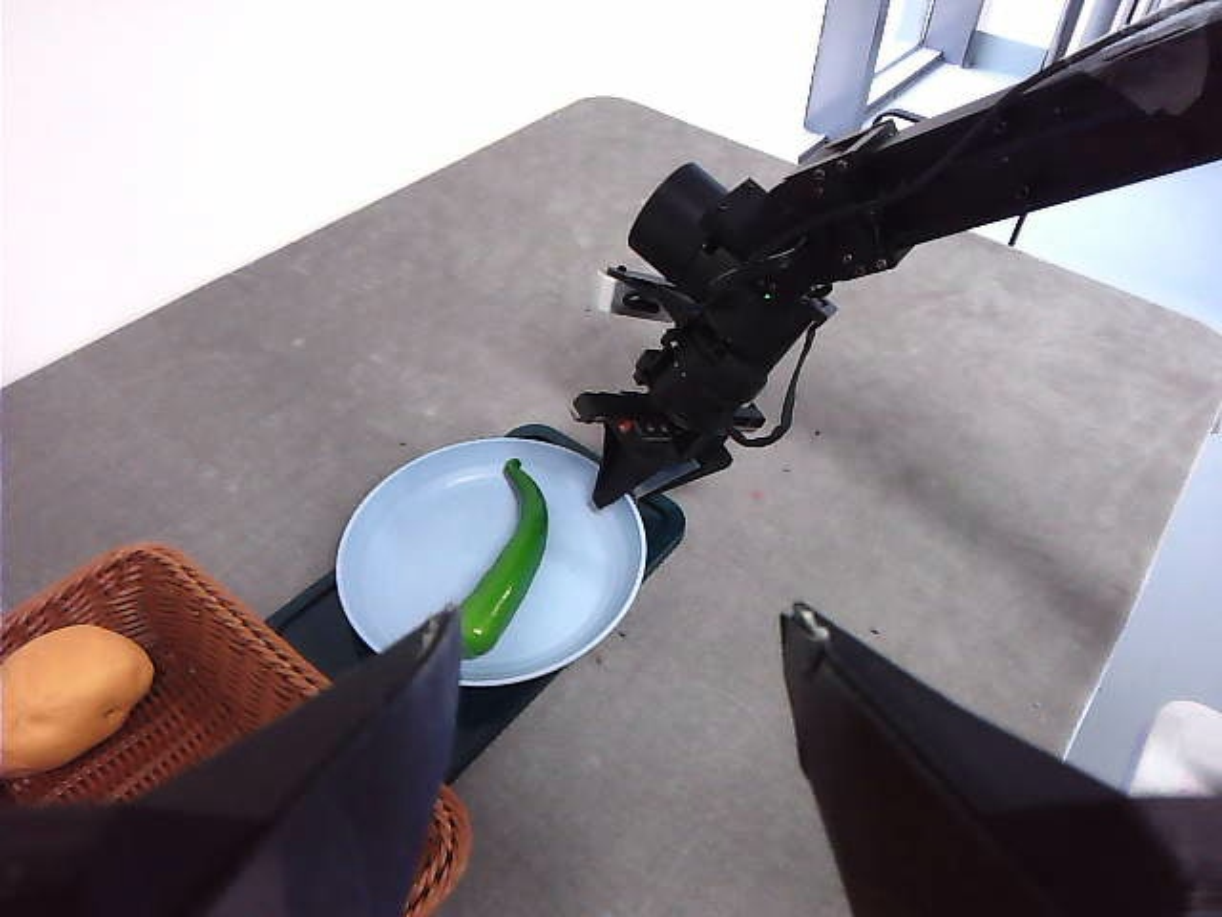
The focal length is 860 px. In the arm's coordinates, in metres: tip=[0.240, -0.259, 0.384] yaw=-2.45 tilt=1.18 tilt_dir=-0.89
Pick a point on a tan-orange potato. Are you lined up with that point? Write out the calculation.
Tan-orange potato: at (67, 690)
Where the gripper would land, going straight down: below the image
Error right in the image ≈ -0.282 m
Error up in the image ≈ 0.170 m
Image right, in the arm's axes = (cos(yaw), sin(yaw)) = (cos(-2.45), sin(-2.45)) = (-0.770, -0.638)
Image up, in the arm's axes = (-sin(yaw), cos(yaw)) = (0.638, -0.770)
Move = error right * image right + error up * image up = -0.282 * (-0.770, -0.638) + 0.170 * (0.638, -0.770) = (0.326, 0.049) m
Target = tip + move = (0.240, -0.259) + (0.326, 0.049) = (0.566, -0.210) m
Length of the move = sqrt(0.326^2 + 0.049^2) = 0.330 m
Lined up (within 0.02 m)? 0.330 >= 0.02, so no
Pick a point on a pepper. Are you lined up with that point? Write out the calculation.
Pepper: at (506, 556)
Where the gripper would land, going straight down: below the image
Error right in the image ≈ -0.071 m
Error up in the image ≈ 0.297 m
Image right, in the arm's axes = (cos(yaw), sin(yaw)) = (cos(-2.45), sin(-2.45)) = (-0.770, -0.638)
Image up, in the arm's axes = (-sin(yaw), cos(yaw)) = (0.638, -0.770)
Move = error right * image right + error up * image up = -0.071 * (-0.770, -0.638) + 0.297 * (0.638, -0.770) = (0.244, -0.183) m
Target = tip + move = (0.240, -0.259) + (0.244, -0.183) = (0.484, -0.442) m
Length of the move = sqrt(0.244^2 + (-0.183)^2) = 0.305 m
Lined up (within 0.02 m)? 0.305 >= 0.02, so no
